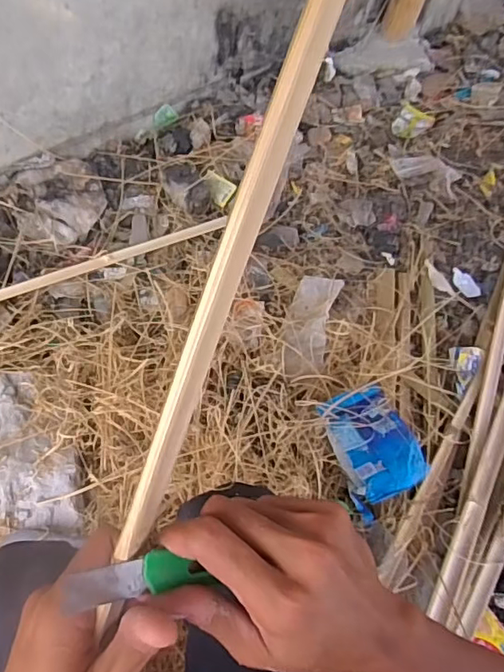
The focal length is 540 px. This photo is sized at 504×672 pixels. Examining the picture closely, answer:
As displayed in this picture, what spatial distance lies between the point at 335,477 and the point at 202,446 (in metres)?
0.247

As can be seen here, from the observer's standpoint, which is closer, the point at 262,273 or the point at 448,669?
the point at 448,669

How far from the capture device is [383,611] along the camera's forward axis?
0.297 m

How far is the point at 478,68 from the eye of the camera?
1.692 meters

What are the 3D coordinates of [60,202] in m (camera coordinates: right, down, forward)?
(-0.432, -0.291, 1.160)

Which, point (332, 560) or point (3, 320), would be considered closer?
point (332, 560)

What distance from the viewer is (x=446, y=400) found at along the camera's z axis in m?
1.043

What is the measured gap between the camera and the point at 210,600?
25.4cm

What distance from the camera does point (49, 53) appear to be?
106.8 cm

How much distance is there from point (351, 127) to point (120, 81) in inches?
24.55

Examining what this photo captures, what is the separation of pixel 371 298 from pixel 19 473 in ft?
2.507

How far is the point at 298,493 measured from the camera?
0.855 meters

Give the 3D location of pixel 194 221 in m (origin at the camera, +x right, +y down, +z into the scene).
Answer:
(-0.145, -0.258, 1.247)

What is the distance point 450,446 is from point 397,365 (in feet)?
0.552

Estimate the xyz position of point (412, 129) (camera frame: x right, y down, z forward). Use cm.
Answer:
(40.2, -53.5, 153.6)

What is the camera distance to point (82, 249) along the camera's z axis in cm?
114.7

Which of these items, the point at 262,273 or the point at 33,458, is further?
the point at 262,273

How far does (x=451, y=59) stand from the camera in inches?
66.85

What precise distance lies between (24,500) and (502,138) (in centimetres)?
144.9

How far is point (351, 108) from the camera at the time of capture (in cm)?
154.5

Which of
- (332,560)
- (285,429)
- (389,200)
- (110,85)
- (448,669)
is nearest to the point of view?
(332,560)

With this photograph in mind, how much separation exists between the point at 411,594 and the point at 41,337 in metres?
0.754

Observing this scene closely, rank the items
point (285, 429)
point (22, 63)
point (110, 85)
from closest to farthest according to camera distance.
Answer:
point (285, 429), point (22, 63), point (110, 85)
